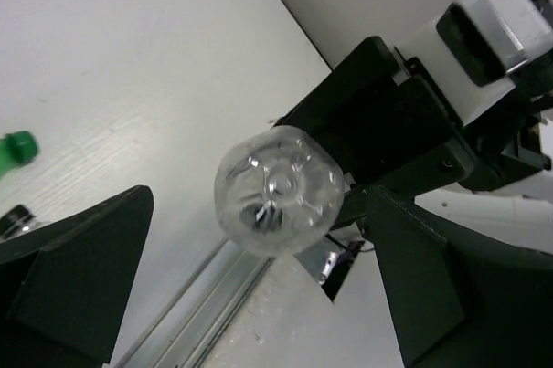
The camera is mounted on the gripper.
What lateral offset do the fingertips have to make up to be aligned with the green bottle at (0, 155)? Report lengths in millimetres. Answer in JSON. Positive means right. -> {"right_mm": -252}
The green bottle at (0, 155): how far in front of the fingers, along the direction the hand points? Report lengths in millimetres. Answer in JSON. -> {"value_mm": 129}
